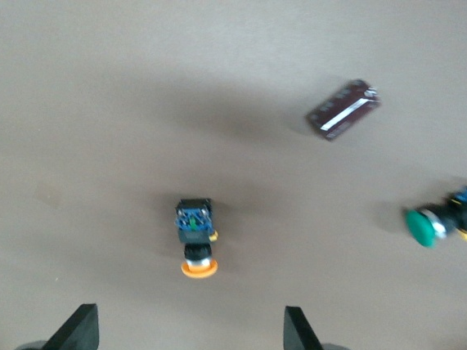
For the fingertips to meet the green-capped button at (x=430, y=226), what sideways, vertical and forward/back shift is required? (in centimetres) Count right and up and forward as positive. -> 21.4, 1.7, 13.1
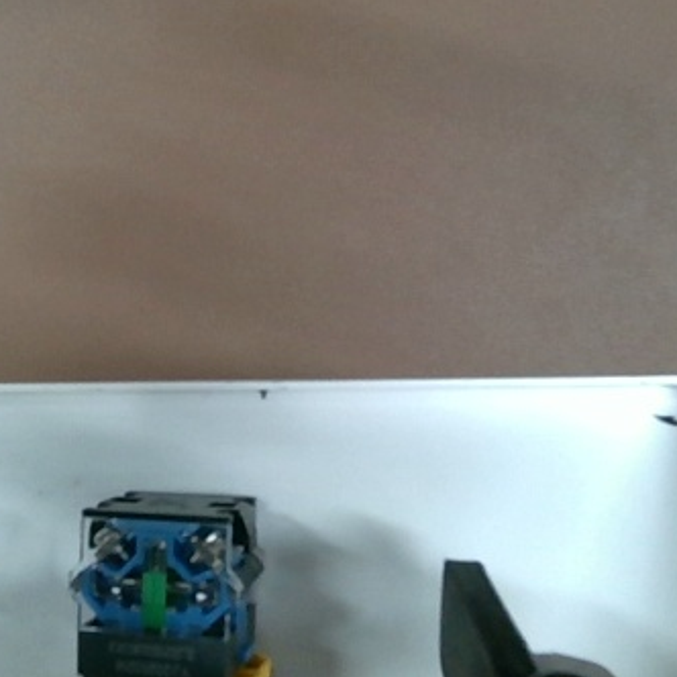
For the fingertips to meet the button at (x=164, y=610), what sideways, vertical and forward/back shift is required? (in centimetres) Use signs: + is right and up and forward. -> -1.2, -0.9, 0.3
